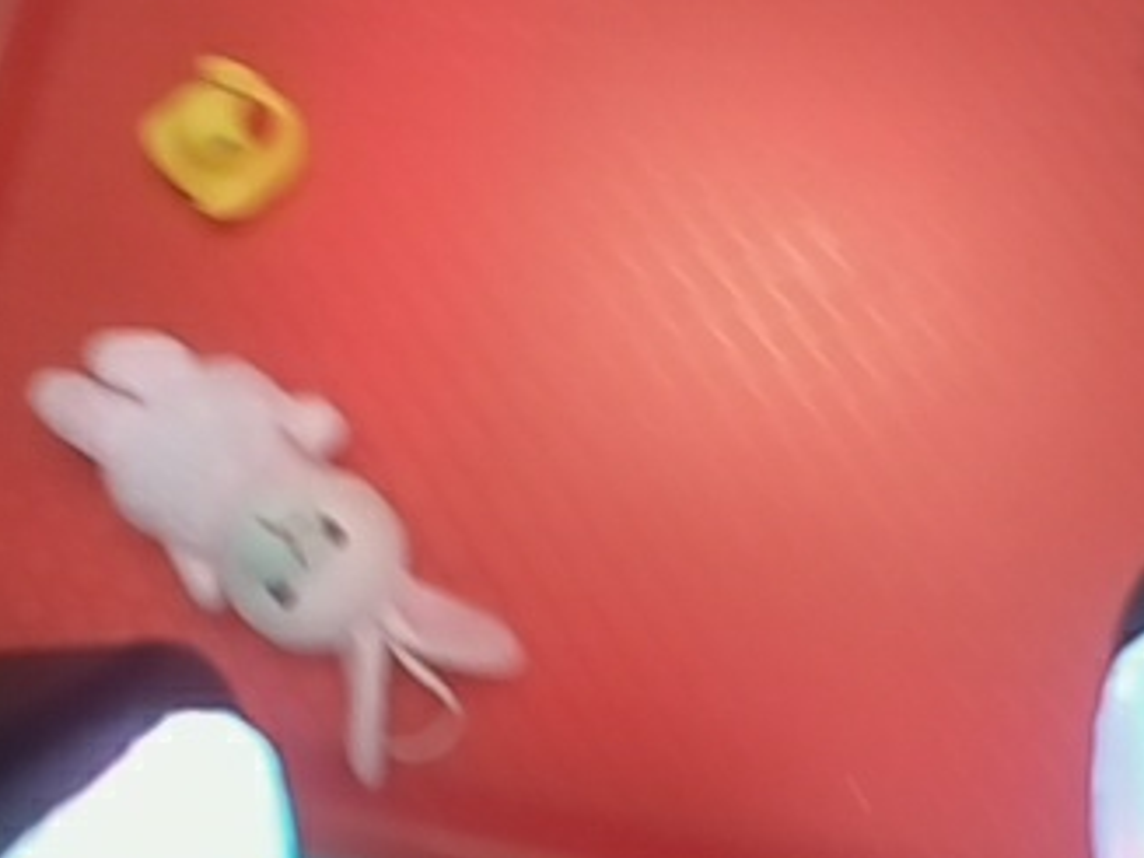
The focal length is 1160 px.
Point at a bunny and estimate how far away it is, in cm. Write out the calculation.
Pixel: (211, 453)
Opposite edges: (117, 330), (395, 659)
Span in pixels = √((395 - 117)² + (659 - 330)²) = 431 px
Actual span ≈ 9.0 cm
Depth = focal length · actual span / span in pixels = 1160 · 9.0 / 431 = 24.2 cm
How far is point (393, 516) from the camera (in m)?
0.256
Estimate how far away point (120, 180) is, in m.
0.267
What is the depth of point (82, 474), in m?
0.255
